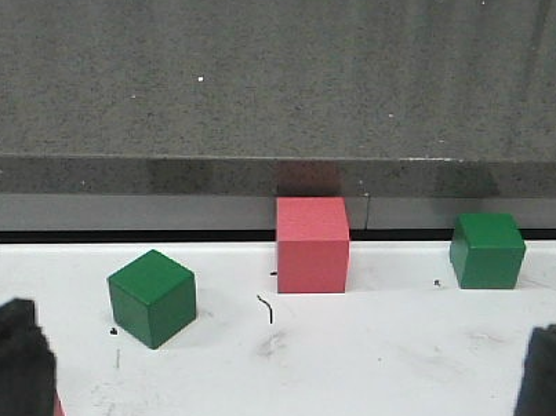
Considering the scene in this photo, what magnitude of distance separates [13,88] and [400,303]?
42.6cm

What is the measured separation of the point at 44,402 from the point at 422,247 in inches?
22.21

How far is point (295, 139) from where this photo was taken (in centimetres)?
60.9

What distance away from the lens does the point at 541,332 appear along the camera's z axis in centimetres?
9.4

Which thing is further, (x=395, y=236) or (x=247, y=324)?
(x=395, y=236)

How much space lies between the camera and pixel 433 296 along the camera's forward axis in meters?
0.583

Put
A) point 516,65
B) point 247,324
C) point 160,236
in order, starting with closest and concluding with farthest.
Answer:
point 247,324
point 160,236
point 516,65

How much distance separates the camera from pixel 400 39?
80.4 cm

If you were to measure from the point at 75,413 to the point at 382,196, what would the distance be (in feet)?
1.017

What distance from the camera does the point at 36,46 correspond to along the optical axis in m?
0.757

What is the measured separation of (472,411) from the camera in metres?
0.486

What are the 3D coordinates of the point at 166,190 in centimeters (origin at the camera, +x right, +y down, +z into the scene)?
(-9.9, -1.5, 60.5)

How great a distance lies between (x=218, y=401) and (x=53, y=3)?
1.951 feet

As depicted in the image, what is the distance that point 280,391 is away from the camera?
0.498m

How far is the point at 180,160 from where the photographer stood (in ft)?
1.915

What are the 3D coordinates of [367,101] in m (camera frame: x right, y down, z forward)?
(0.090, -0.107, 0.673)

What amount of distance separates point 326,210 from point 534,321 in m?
0.197

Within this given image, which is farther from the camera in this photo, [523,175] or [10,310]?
[523,175]

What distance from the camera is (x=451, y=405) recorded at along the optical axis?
19.27 inches

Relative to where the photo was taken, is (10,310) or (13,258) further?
(13,258)

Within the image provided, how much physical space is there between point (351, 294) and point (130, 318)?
186 millimetres

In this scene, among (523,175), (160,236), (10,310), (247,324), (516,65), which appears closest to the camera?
(10,310)

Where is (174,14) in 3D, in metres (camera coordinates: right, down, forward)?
(-0.129, -0.242, 0.850)
